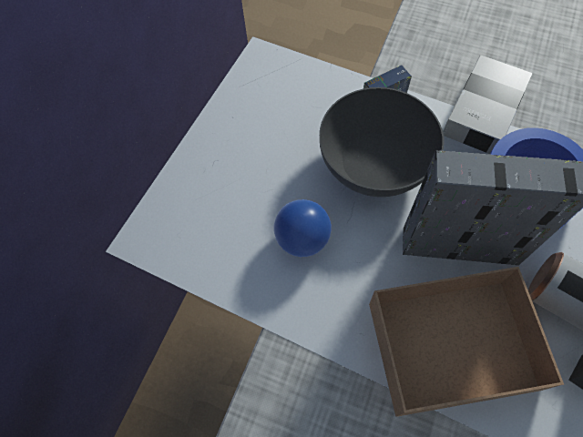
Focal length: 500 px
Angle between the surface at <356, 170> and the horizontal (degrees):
0
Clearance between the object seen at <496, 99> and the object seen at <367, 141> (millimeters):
29
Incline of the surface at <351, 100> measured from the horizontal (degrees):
80
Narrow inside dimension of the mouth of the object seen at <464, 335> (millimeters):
100
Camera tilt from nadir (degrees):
26
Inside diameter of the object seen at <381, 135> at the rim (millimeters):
122
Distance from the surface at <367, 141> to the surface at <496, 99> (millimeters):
149
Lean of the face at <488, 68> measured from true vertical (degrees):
90
